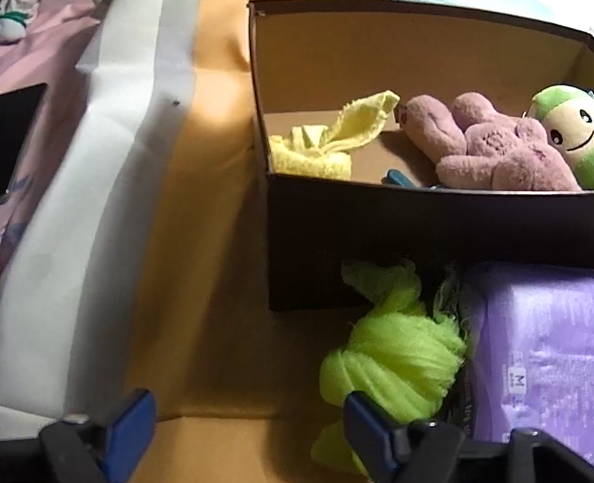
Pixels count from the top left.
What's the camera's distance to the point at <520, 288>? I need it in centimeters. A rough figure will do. About 22 centimeters from the camera.
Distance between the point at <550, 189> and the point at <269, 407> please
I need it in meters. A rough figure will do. Straight line: 0.22 meters.
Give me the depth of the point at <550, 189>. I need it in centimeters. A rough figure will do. It's about 28 centimeters away.
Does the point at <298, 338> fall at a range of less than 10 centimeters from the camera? Nope.
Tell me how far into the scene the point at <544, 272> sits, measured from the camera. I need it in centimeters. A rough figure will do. Depth: 23 centimeters.
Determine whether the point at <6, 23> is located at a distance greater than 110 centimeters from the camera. Nope.
